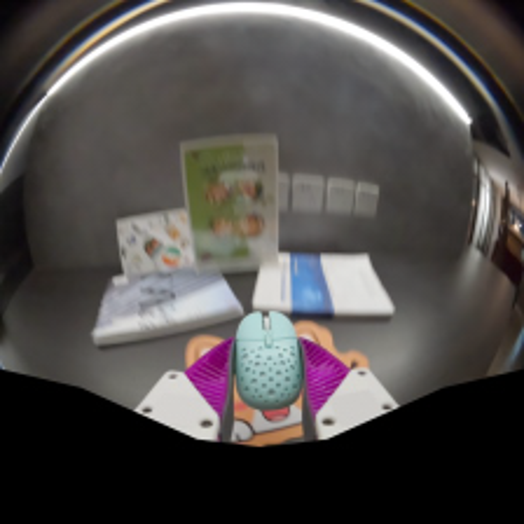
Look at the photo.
If the smaller card at column 150, row 242 slid into the booklet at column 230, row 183, which way would the booklet get knocked from the camera's view, right or left?
=> Right
Would the pale teal mouse need a longer hook than the booklet to pull it in to the camera?
=> No
To put the smaller card at column 150, row 242 on the opposite side of the pale teal mouse in the camera's view, should it be moved right or left?
=> Right
To stretch a string straight from the camera to one object, which needs the longer string, the smaller card at column 150, row 242 or the pale teal mouse?
=> The smaller card
